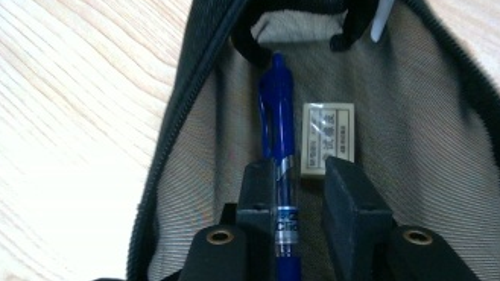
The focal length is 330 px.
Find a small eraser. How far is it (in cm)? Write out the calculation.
Position in the image: (327, 138)
Opposite edges: (302, 139), (353, 141)
Size in pixels = sqrt((353 - 302)^2 + (141 - 139)^2) = 51 px
True size ≈ 2.2 cm
Depth = focal length * true size / size in pixels = 330 * 2.2 / 51 = 14.2 cm
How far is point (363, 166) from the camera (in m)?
0.15
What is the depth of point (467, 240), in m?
0.14
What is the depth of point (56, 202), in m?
0.16
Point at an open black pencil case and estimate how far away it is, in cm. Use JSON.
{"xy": [196, 73], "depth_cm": 7.4}
